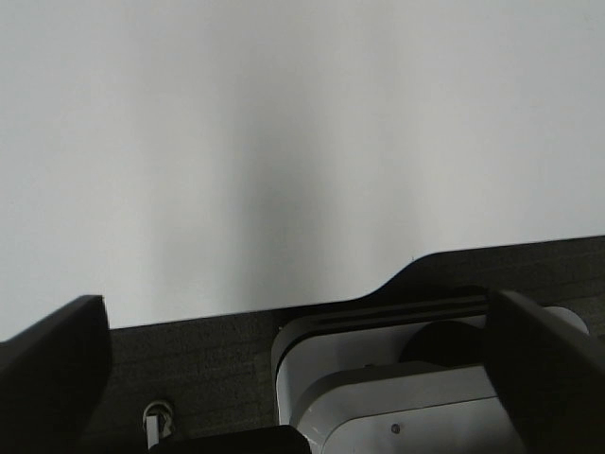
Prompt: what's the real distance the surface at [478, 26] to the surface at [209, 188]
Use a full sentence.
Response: The Euclidean distance from the surface at [478, 26] to the surface at [209, 188] measures 0.193 metres.

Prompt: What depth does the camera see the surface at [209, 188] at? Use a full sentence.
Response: The photo places the surface at [209, 188] at a depth of 0.272 metres.

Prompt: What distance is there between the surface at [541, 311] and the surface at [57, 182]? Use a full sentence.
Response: Taking depth into account, the surface at [541, 311] and the surface at [57, 182] are 0.248 metres apart.

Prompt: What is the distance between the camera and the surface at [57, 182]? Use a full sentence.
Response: Seen from the camera, the surface at [57, 182] lies at a depth of 0.261 metres.

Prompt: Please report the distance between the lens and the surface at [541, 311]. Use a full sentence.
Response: The range from the camera to the surface at [541, 311] is 0.105 metres.

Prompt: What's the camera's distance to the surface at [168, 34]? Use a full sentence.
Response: The distance between the lens and the surface at [168, 34] is 0.268 metres.

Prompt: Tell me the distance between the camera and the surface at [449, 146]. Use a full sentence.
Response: The range from the camera to the surface at [449, 146] is 0.291 metres.

